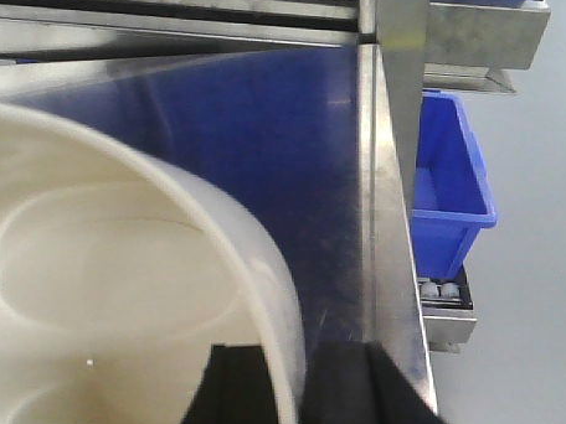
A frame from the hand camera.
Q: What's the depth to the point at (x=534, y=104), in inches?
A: 70.9 inches
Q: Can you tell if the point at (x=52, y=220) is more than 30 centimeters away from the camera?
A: No
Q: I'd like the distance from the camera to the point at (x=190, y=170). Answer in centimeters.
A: 46.2 centimeters
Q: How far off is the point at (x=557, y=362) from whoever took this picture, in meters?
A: 1.192 meters
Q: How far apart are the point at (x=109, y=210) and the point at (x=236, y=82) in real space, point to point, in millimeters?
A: 395 millimeters
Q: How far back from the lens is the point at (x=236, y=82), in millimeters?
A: 545 millimeters
